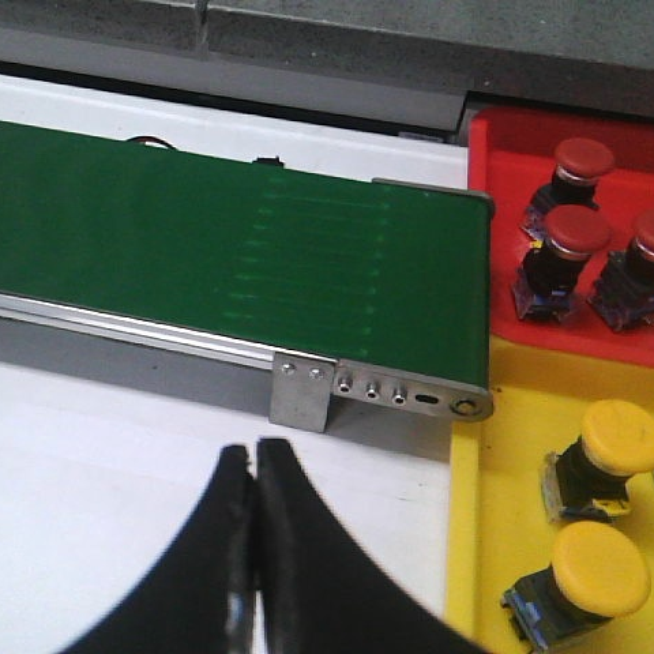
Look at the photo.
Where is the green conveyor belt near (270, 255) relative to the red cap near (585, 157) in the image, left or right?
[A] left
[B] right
A
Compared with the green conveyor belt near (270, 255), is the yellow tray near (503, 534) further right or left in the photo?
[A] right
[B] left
A
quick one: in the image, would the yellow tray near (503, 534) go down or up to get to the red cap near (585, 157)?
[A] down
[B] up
B
